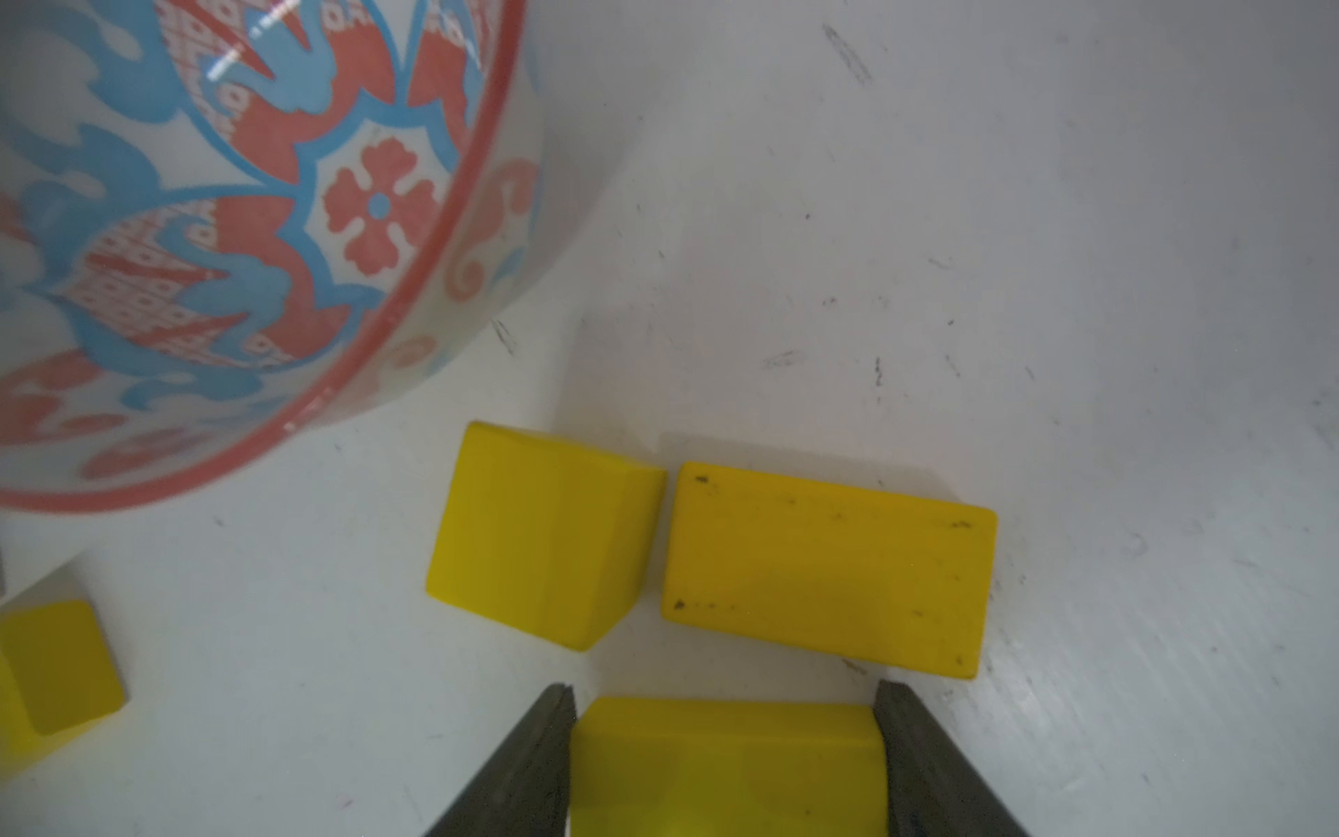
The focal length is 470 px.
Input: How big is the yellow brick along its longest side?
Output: 5.7 cm.
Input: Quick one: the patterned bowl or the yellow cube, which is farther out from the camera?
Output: The patterned bowl.
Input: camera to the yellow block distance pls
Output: 7.8 cm.
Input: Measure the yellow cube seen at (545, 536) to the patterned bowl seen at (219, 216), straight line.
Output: 10.6 cm.
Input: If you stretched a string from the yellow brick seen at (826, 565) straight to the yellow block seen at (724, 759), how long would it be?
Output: 3.5 cm.
